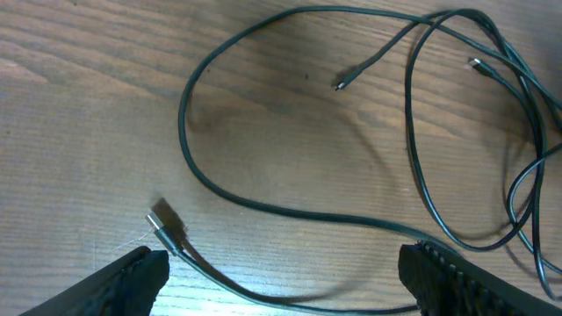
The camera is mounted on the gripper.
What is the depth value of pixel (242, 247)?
Around 8.6 inches.
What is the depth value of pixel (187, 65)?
Around 8.8 inches.
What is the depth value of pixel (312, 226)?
Around 9.1 inches.
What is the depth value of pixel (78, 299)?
Around 2.4 inches.
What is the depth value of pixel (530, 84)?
Around 11.5 inches.
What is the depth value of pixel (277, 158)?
Around 9.1 inches.
